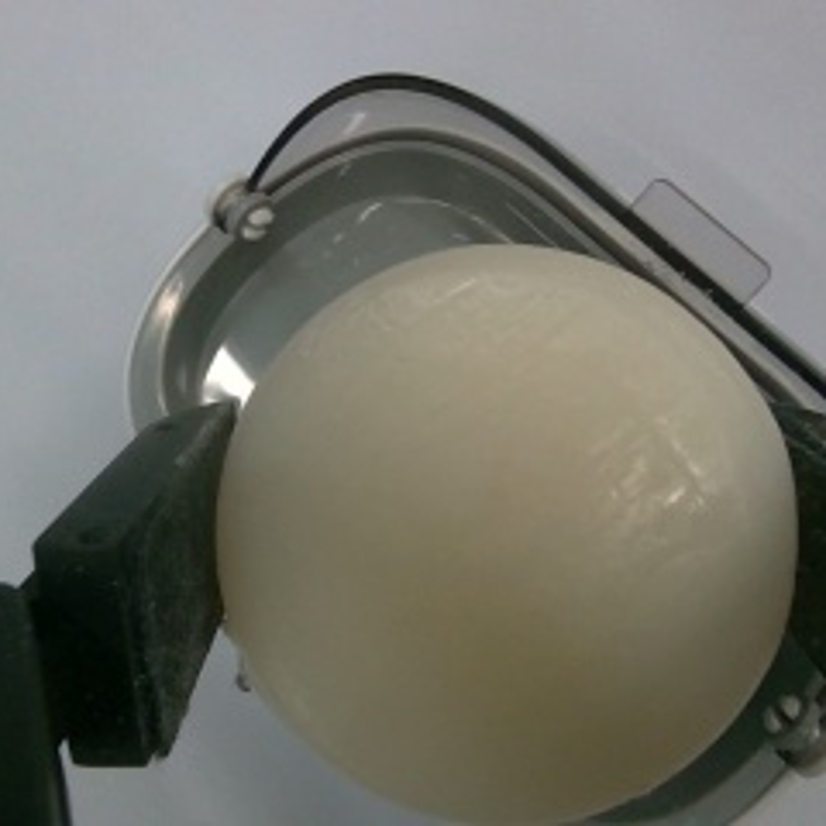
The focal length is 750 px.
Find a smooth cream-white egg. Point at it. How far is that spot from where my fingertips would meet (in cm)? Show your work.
Where the fingertips would meet: at (491, 456), depth ≈ 11.2 cm
Smooth cream-white egg: at (507, 531), depth ≈ 7.5 cm
Ahead = object depth − fingertip depth = 7.5 − 11.2 = -3.7 cm
Right of the fingertips ≈ -0.1 cm
Down from the fingertips ≈ 0.5 cm
Total distance = √(ahead² + right² + down²) = √((-3.7)² + (-0.1)² + 0.5²) = 3.7 cm
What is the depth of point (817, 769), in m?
0.111
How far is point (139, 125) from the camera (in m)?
0.187
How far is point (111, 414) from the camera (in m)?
0.181
